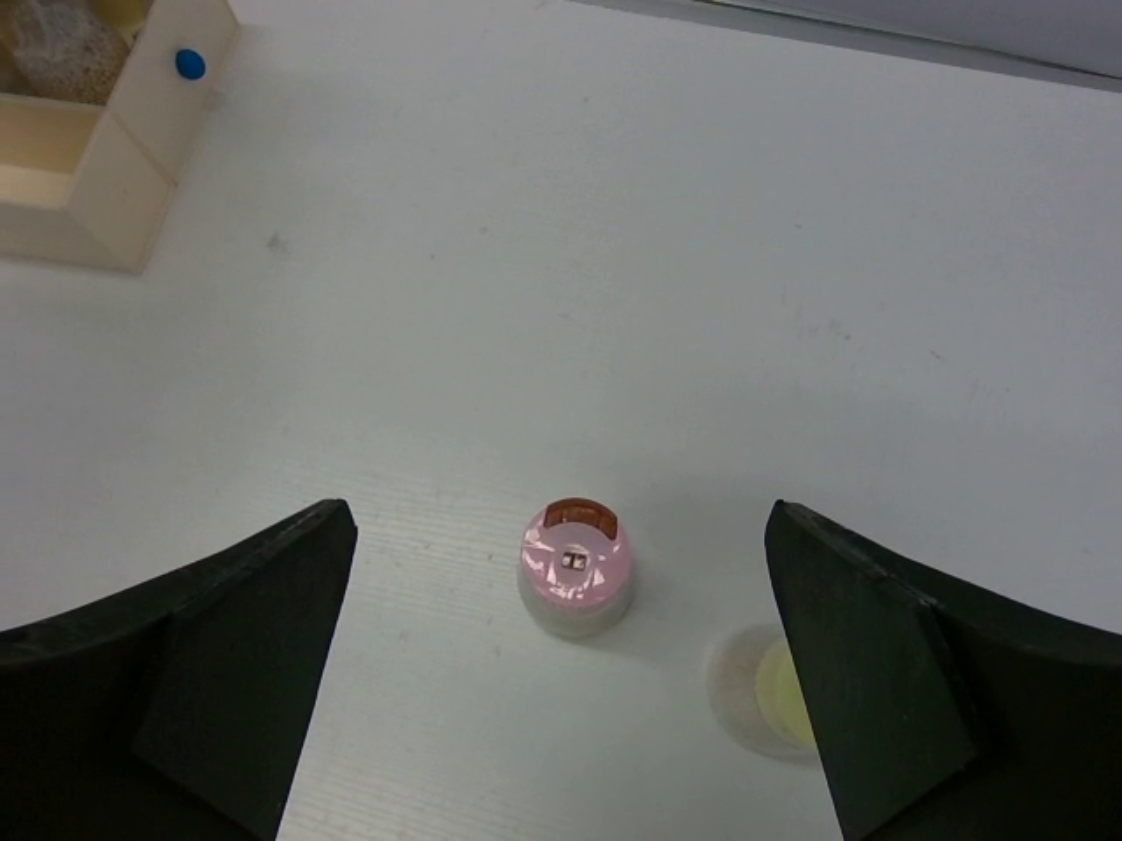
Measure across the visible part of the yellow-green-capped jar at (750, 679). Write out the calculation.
Real size ~ 6.2 cm
Edge pixels: (738, 634), (771, 755)
Size in pixels = sqrt((771 - 738)**2 + (755 - 634)**2) = 125 px
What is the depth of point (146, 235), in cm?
46.0
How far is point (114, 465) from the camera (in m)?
0.41
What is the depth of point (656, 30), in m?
0.52
